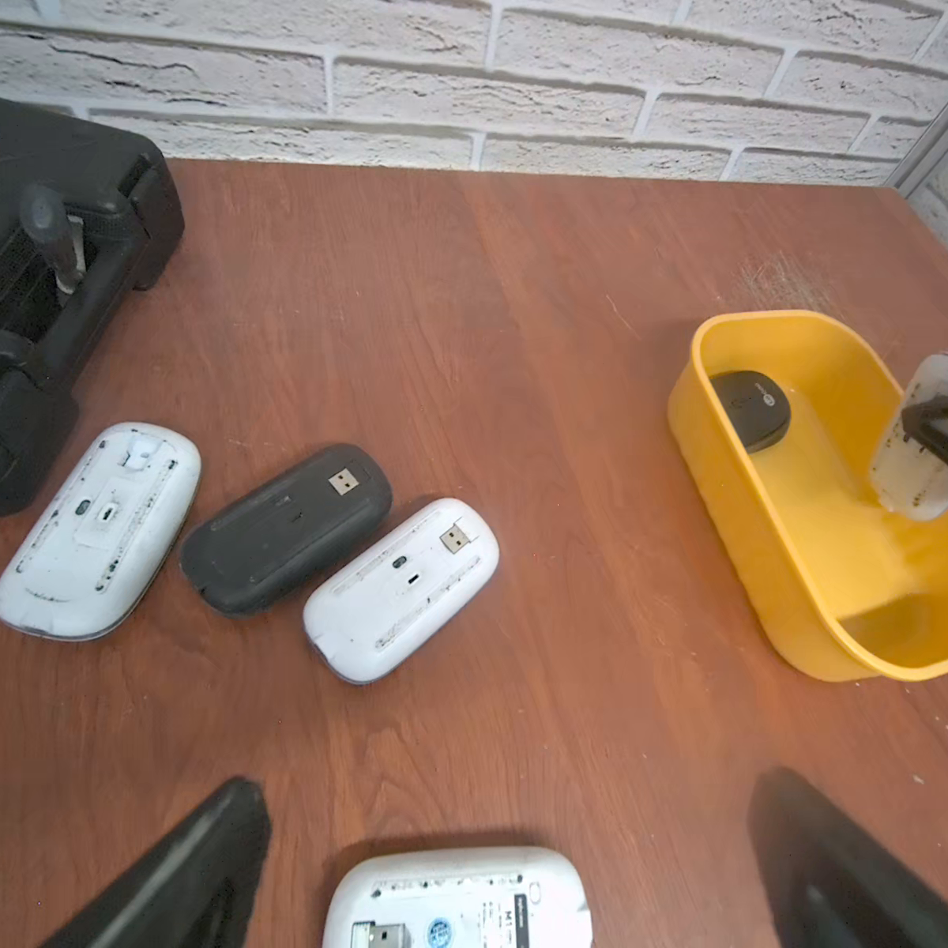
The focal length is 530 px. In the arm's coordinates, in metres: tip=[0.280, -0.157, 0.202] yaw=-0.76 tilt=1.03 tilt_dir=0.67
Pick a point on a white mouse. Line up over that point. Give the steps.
White mouse: at (916, 442)
Going straight down, the gripper lands at: (429, 813)
Error right in the image ≈ 0.282 m
Error up in the image ≈ 0.187 m
Image right, in the arm's axes = (cos(yaw), sin(yaw)) = (cos(-0.76), sin(-0.76)) = (0.725, -0.689)
Image up, in the arm's axes = (-sin(yaw), cos(yaw)) = (0.689, 0.725)
Move = error right * image right + error up * image up = 0.282 * (0.725, -0.689) + 0.187 * (0.689, 0.725) = (0.333, -0.059) m
Goal = tip + move = (0.280, -0.157) + (0.333, -0.059) = (0.613, -0.216) m
Distance to move = sqrt(0.333^2 + (-0.059)^2) = 0.338 m
Lined up before moving (within 0.02 m)? 0.338 >= 0.02, so no
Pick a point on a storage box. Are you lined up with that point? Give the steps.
Storage box: at (736, 509)
Going straight down, the gripper lands at: (429, 813)
Error right in the image ≈ 0.178 m
Error up in the image ≈ 0.155 m
Image right, in the arm's axes = (cos(yaw), sin(yaw)) = (cos(-0.76), sin(-0.76)) = (0.725, -0.689)
Image up, in the arm's axes = (-sin(yaw), cos(yaw)) = (0.689, 0.725)
Move = error right * image right + error up * image up = 0.178 * (0.725, -0.689) + 0.155 * (0.689, 0.725) = (0.236, -0.010) m
Goal = tip + move = (0.280, -0.157) + (0.236, -0.010) = (0.516, -0.167) m
Distance to move = sqrt(0.236^2 + (-0.010)^2) = 0.236 m
Lined up (within 0.02 m)? 0.236 >= 0.02, so no
